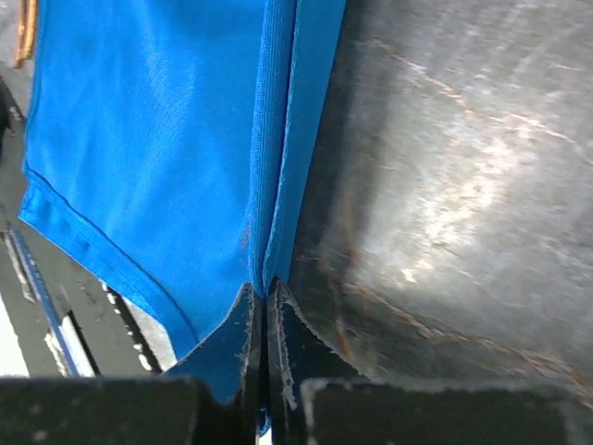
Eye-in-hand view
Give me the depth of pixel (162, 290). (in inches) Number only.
8.0
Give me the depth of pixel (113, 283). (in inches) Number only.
9.0
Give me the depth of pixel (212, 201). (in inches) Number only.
7.2
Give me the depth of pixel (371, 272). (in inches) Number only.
5.4
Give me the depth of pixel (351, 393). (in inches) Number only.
1.3
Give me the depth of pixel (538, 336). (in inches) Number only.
4.3
